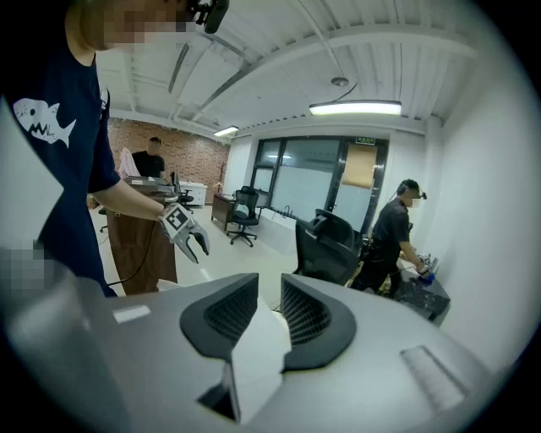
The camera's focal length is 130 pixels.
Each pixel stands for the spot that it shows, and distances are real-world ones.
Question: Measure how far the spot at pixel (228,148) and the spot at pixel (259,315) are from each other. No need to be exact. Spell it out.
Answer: Five hundred thirty-two centimetres

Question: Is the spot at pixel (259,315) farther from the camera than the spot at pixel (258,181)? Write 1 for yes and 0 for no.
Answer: 0

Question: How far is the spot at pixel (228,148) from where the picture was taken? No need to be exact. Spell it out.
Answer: Four hundred fifty-seven centimetres

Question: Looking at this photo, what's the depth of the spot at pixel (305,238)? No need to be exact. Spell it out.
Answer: Eighty-one centimetres

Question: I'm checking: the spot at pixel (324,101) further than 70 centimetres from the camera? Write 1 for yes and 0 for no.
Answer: 1

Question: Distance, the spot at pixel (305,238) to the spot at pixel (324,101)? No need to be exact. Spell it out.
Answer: Two hundred thirty-eight centimetres

